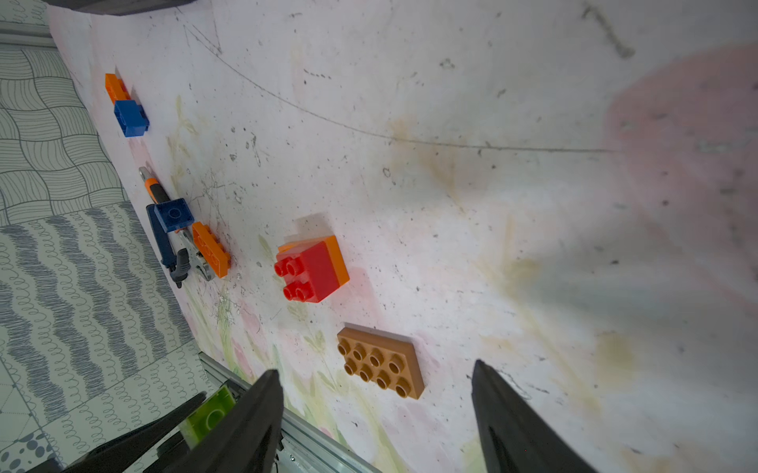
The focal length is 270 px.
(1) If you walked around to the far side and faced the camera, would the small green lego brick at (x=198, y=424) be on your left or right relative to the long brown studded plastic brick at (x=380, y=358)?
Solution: right
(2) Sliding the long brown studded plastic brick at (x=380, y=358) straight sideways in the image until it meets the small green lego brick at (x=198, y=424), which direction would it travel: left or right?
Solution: left
